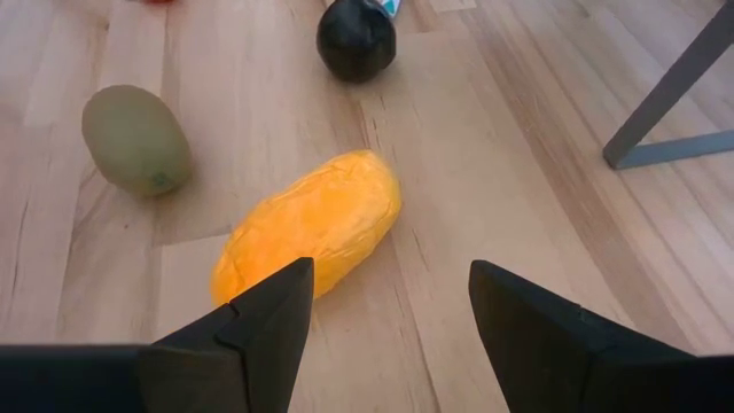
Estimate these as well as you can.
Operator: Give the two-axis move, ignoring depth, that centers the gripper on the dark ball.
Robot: Shift 1.7 centimeters to the left and 7.7 centimeters up.
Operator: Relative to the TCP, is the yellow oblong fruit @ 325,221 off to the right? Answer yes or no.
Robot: no
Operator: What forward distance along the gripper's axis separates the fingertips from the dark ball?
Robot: Something like 17.8 centimeters.
